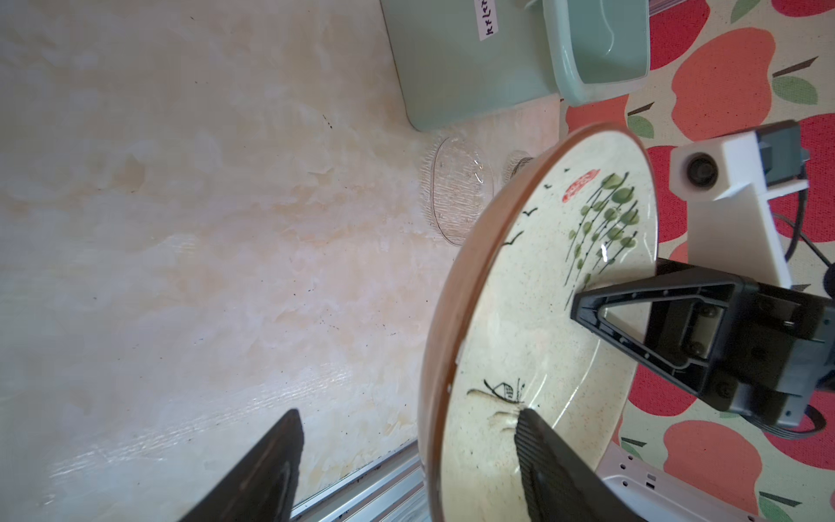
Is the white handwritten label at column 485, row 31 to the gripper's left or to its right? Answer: right
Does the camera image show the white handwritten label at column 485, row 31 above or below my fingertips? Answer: above
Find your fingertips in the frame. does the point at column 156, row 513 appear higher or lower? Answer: lower
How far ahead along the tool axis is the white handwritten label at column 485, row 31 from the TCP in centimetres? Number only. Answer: 25.1
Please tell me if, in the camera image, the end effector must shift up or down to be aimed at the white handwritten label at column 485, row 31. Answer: up
